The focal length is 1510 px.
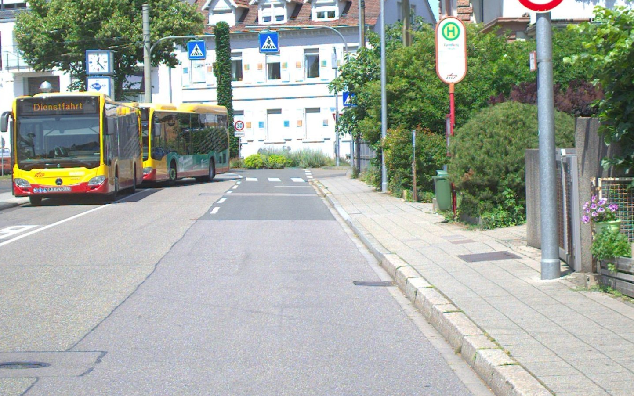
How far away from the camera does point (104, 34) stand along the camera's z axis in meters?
71.0

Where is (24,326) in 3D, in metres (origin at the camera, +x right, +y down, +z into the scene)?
(-2.63, 1.15, 13.48)

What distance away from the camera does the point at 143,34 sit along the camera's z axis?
70.5 meters

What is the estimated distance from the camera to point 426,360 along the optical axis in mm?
11453

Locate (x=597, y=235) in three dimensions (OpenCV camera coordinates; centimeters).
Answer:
(293, 39, 1575)

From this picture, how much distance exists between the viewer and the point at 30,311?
14882mm

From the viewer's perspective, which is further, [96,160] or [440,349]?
[96,160]

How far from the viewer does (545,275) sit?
16.3 m

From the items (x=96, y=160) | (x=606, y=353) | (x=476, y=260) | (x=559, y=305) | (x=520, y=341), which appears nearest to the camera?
(x=606, y=353)

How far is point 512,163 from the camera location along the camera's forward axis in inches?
950

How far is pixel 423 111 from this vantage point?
138ft

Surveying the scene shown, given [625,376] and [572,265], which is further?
[572,265]

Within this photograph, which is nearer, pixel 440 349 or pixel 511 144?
pixel 440 349

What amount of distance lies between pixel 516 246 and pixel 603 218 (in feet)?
19.0

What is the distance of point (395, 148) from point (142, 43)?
30434 mm

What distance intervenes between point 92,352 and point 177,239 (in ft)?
45.7

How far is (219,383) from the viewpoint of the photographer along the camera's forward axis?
33.3 ft

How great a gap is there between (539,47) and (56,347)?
3094 cm

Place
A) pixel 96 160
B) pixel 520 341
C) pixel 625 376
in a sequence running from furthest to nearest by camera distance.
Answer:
pixel 96 160, pixel 520 341, pixel 625 376

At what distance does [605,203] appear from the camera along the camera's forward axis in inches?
585

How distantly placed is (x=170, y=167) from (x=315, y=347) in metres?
42.0

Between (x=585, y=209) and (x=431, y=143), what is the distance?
73.7 ft

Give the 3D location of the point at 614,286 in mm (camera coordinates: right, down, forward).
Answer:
(2825, 836, 14370)
